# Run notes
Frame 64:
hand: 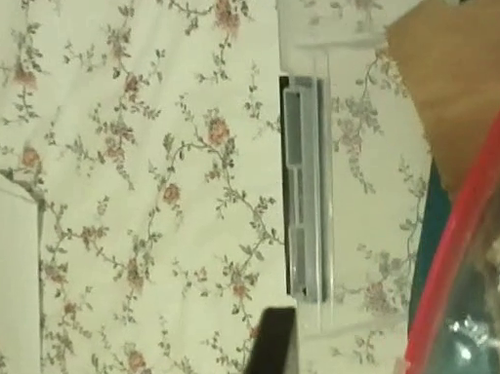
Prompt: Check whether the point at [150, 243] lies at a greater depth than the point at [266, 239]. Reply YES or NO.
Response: YES

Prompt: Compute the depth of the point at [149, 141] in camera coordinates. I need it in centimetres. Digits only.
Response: 86.3

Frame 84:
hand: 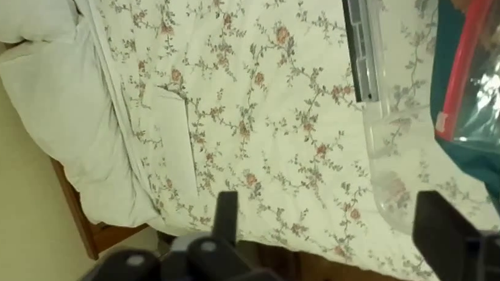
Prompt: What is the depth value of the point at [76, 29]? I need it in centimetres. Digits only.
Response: 135.7

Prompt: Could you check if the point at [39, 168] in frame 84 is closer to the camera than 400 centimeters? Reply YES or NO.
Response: YES

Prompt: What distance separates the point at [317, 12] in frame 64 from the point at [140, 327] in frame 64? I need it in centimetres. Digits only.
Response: 65.6

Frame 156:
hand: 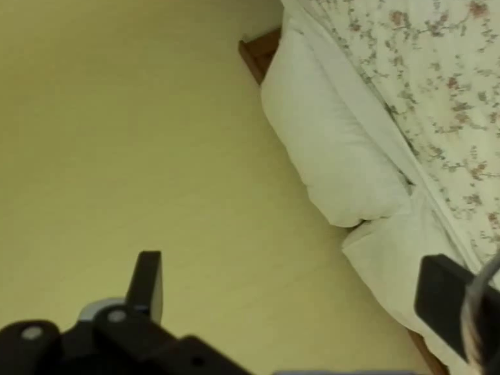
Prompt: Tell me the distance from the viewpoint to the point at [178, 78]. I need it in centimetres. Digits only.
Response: 199.1

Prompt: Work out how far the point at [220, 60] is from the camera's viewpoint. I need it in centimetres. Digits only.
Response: 204.3

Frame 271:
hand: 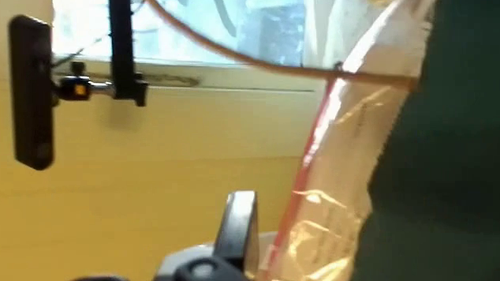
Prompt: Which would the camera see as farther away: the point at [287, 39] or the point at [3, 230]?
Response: point at [287, 39]

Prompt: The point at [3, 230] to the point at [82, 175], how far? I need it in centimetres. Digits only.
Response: 14.6

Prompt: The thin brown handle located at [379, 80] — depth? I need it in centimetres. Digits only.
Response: 28.7

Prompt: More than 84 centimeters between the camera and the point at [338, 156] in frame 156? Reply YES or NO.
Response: YES

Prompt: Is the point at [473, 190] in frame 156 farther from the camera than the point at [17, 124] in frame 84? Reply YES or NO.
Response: NO

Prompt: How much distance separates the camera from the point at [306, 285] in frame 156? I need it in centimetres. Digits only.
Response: 181.5

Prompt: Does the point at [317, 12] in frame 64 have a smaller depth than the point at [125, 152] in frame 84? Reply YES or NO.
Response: YES

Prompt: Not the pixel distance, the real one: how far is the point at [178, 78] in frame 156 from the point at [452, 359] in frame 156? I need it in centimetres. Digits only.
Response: 145.7

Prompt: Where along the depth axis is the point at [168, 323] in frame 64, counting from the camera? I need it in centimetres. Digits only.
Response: 89.2

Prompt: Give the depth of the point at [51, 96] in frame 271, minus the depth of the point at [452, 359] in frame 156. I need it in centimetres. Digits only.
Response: -93.1

